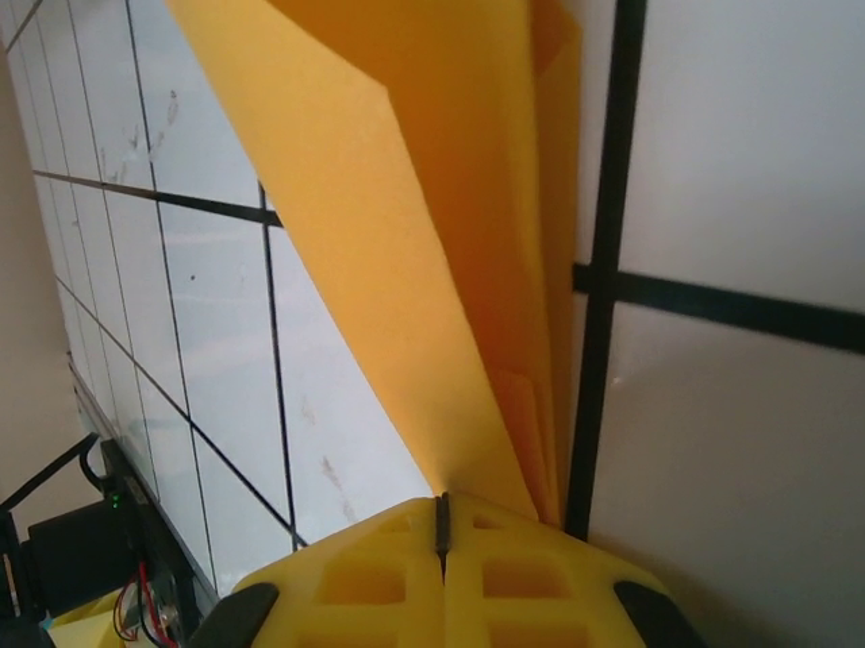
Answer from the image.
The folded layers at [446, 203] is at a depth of 68 mm.
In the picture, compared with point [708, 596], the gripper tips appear higher.
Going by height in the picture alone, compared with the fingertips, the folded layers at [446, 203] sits higher.
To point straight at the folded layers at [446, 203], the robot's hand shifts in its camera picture up.
